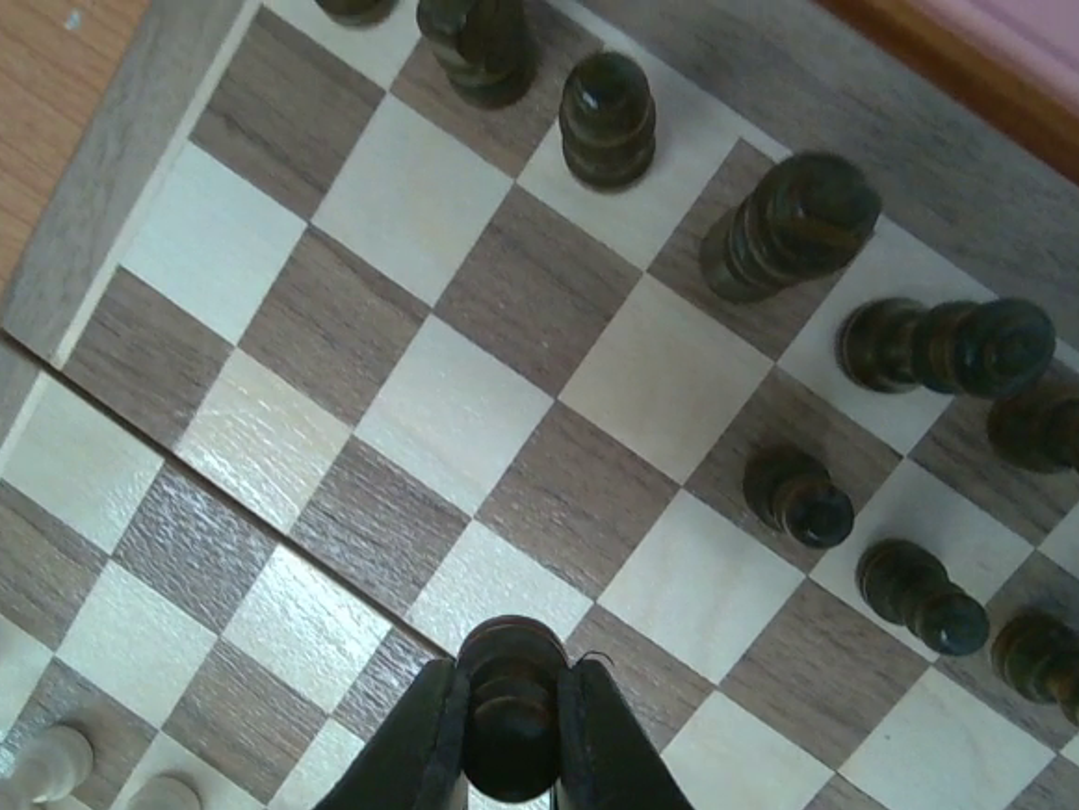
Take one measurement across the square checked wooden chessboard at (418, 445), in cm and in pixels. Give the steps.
True size ≈ 20.3 cm
Edges: (13, 445), (987, 445)
Apparent size = 987 − 13 = 974 px
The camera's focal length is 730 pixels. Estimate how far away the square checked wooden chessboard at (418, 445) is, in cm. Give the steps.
Distance = focal length × true size ÷ apparent size = 730 × 20.3 ÷ 974 = 15.2 cm
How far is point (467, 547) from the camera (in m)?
0.15
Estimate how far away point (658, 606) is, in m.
0.15
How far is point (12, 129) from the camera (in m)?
0.18
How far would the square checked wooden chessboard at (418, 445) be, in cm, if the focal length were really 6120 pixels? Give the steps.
Distance = focal length × true size ÷ apparent size = 6120 × 20.3 ÷ 974 = 127.6 cm
